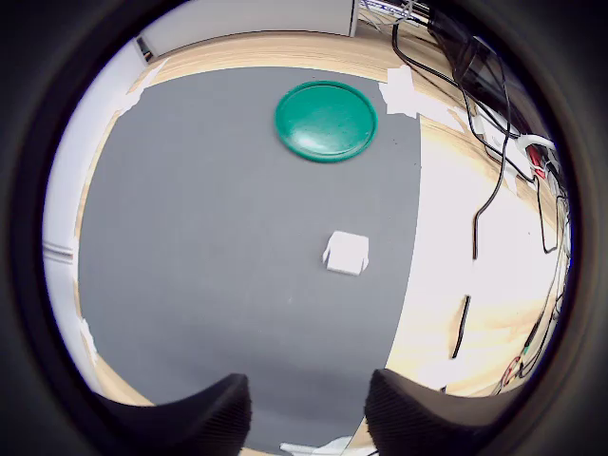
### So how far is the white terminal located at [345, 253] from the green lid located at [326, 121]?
4.3 inches

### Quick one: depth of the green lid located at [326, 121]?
8.1 inches

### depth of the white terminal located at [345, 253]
7.2 inches

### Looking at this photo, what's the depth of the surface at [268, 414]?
6.8 inches

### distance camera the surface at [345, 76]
8.5 inches

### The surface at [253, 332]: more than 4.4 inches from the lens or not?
yes

